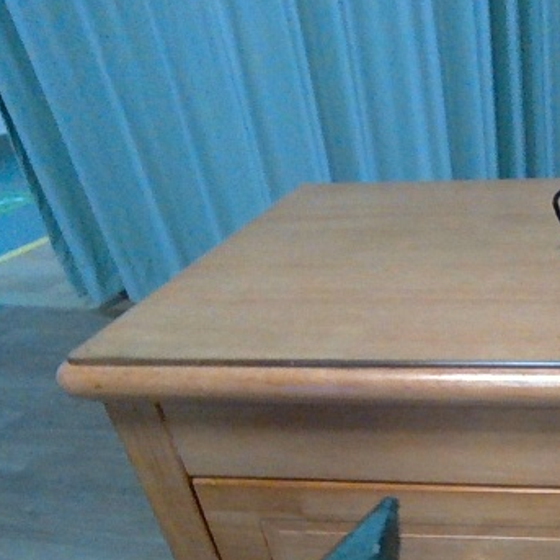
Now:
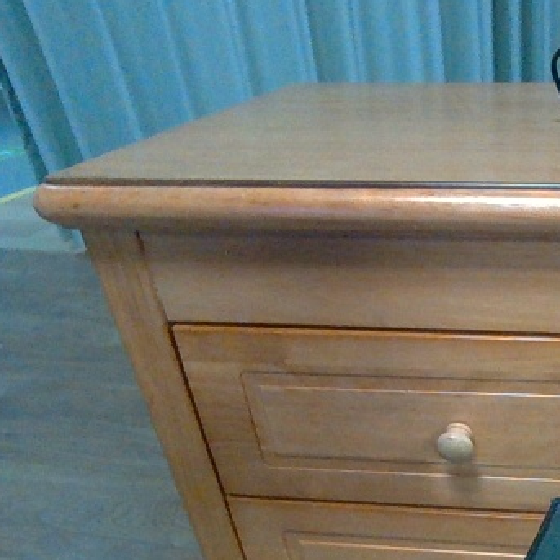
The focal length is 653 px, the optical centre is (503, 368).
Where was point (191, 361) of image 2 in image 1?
[212, 510]
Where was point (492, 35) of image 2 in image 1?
[492, 93]
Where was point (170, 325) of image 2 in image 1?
[190, 479]
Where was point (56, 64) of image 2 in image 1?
[68, 134]
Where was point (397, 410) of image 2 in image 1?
[413, 551]
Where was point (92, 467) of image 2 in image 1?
[113, 547]
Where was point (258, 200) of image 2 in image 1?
[273, 378]
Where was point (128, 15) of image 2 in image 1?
[136, 86]
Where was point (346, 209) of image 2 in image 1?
[359, 387]
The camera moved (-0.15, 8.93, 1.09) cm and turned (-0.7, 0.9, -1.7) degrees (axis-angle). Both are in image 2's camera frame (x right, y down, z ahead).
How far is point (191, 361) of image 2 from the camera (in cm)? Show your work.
Match in image 1: (212, 510)
Lens distortion: small
With the camera's turn undone = (212, 510) rotated by (0.7, -0.9, 1.7) degrees = (196, 494)
Parallax in y = 494 - 361 = 133 px
Pixels from centre = 494 - 368 = 126 px
Depth = (focal length * move down - pixels from centre * move ahead) / parallax = (653 * 8.93 - 126 * 1.09) / 133 = (5831.29 - 137.34) / 133 = 5693.95 / 133 = 42.8 cm
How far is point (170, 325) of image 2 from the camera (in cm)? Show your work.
Match in image 1: (190, 479)
Lens distortion: small
With the camera's turn undone = (190, 479) rotated by (0.7, -0.9, 1.7) degrees = (175, 462)
Parallax in y = 462 - 325 = 137 px
Pixels from centre = 462 - 368 = 94 px
Depth = (focal length * move down - pixels from centre * move ahead) / parallax = (653 * 8.93 - 94 * 1.09) / 137 = (5831.29 - 102.46) / 137 = 5728.83 / 137 = 41.8 cm
